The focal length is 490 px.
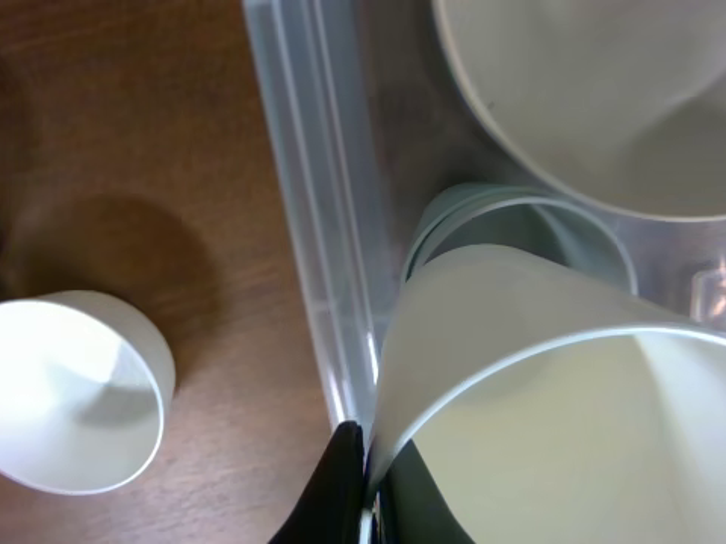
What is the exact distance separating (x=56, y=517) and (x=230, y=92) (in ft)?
1.053

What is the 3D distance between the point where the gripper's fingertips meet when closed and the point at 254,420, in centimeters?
24.2

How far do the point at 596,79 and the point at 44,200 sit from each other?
303 mm

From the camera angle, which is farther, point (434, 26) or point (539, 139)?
point (434, 26)

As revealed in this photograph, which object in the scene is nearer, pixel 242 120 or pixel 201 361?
pixel 242 120

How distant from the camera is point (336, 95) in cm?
25.3

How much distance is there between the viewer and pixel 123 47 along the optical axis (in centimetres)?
25.2

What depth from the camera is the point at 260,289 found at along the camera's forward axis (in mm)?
289

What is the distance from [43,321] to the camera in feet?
0.930

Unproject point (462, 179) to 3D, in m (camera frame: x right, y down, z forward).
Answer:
(0.053, -0.050, 0.262)

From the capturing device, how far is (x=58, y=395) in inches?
12.32

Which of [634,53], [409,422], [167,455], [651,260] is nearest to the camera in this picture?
[409,422]

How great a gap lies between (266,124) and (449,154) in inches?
3.84

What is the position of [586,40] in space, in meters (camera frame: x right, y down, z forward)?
(0.106, -0.110, 0.229)

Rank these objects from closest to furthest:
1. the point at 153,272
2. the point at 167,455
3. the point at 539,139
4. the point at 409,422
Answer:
the point at 409,422 < the point at 539,139 < the point at 153,272 < the point at 167,455

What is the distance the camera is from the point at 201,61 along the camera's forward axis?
0.252 m

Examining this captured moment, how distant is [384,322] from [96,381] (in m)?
0.187

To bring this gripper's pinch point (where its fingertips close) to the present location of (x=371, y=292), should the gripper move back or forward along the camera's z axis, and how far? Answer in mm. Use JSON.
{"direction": "forward", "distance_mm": 190}

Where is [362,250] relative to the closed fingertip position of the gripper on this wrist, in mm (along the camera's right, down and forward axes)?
(-2, -46, 182)

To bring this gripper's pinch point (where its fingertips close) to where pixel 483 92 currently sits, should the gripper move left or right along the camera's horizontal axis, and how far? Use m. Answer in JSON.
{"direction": "right", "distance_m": 0.046}

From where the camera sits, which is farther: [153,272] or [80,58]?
[153,272]

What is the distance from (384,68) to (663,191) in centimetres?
14.3

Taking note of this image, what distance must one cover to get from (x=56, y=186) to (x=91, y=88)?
0.059 m

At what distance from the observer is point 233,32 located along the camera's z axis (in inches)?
9.70

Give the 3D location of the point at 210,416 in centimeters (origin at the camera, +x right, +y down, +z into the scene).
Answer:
(-9.7, 9.3, 31.8)

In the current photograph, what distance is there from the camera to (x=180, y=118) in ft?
0.857

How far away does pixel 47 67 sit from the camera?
25.7cm
